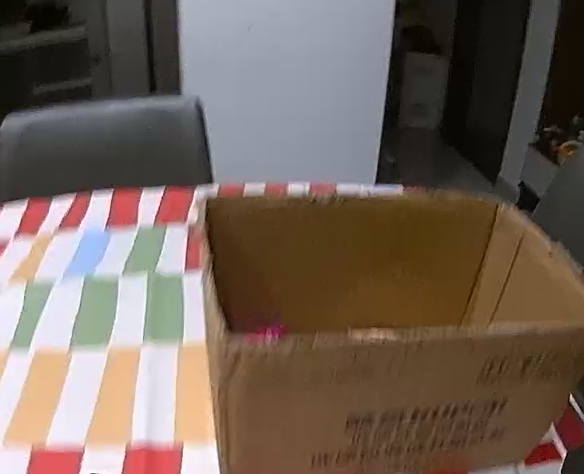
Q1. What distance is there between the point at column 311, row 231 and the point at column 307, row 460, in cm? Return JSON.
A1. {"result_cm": 16}

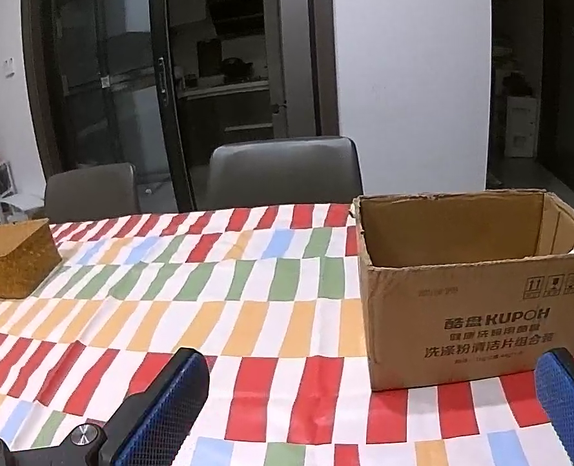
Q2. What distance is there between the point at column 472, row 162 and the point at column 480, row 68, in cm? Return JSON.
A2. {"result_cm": 39}

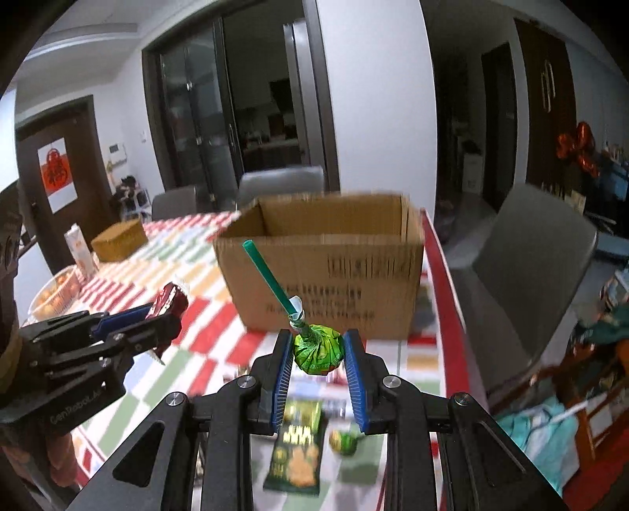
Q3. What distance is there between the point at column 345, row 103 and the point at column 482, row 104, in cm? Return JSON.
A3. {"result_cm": 268}

